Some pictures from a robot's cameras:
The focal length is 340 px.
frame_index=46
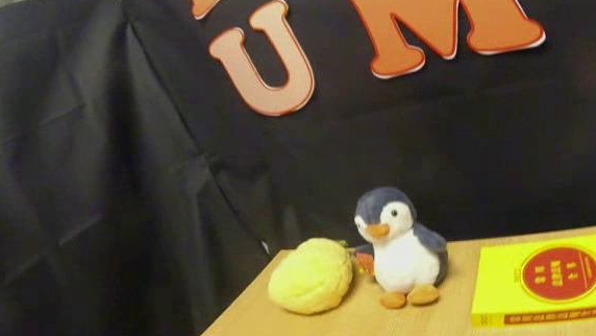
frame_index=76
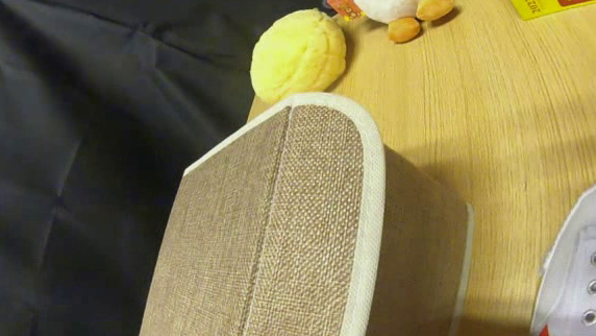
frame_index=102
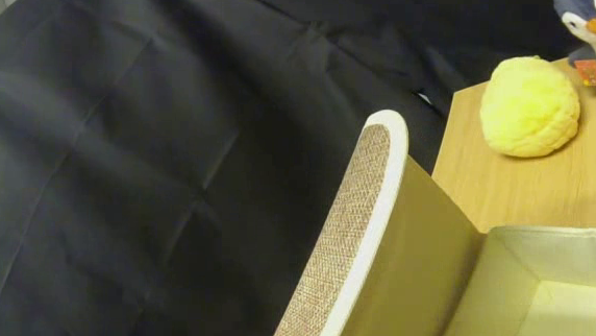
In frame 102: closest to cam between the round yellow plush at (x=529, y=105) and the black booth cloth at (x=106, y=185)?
The round yellow plush

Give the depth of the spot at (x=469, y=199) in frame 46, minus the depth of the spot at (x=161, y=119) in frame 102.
-133 mm

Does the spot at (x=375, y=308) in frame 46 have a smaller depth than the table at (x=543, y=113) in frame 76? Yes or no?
No

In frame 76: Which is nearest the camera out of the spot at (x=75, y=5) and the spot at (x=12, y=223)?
The spot at (x=12, y=223)

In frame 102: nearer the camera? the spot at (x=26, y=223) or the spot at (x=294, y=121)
The spot at (x=26, y=223)

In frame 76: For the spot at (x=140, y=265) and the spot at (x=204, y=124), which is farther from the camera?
The spot at (x=204, y=124)

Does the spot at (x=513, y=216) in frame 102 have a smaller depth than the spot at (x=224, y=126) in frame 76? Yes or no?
Yes

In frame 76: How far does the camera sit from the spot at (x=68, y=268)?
756 mm

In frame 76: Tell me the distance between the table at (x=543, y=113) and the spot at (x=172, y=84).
1042 mm

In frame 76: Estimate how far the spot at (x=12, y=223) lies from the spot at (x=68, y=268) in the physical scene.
223 mm

